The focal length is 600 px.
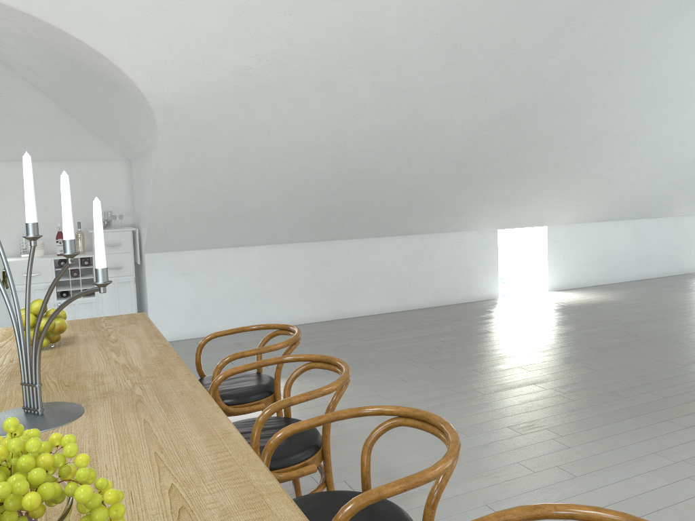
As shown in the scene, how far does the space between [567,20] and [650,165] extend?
11.3ft

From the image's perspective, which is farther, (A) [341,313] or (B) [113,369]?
(A) [341,313]

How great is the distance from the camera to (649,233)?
9036mm

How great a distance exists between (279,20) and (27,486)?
12.1 ft

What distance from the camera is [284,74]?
14.7 ft

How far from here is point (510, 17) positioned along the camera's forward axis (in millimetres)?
4657

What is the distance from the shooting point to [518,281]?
21.0 m

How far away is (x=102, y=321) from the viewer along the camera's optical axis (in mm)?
3108

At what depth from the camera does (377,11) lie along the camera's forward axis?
423 cm

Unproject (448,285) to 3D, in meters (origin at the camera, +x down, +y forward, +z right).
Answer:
(0.54, 7.52, 1.26)

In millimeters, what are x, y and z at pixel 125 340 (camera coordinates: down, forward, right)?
(431, 2648, -976)

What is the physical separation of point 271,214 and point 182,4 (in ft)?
8.42

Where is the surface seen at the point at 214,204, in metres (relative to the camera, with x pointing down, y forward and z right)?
(-0.35, 5.60, -1.24)

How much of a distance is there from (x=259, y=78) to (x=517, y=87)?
2.40 meters

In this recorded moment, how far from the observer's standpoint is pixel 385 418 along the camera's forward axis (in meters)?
3.77

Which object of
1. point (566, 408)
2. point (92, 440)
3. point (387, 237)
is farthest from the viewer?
point (387, 237)

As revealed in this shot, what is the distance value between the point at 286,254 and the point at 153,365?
4.38 meters

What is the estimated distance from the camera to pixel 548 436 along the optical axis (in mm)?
3402

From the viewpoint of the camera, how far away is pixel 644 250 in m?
9.01

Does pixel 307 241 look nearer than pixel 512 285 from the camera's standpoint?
Yes

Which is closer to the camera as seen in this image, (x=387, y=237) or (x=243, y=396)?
(x=243, y=396)

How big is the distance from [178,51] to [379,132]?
1.99 m

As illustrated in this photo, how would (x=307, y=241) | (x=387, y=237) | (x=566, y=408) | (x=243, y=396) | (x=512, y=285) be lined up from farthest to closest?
(x=512, y=285)
(x=387, y=237)
(x=307, y=241)
(x=566, y=408)
(x=243, y=396)
